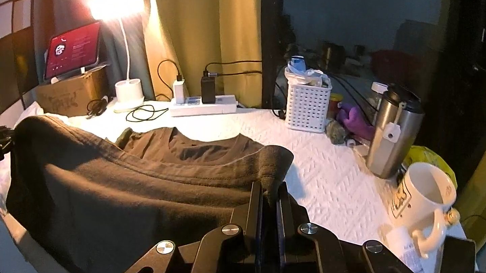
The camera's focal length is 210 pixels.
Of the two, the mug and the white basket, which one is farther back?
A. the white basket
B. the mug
A. the white basket
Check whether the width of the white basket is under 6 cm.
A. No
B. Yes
A. No
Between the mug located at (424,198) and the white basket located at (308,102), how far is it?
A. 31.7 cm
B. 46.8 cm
A. 31.7 cm
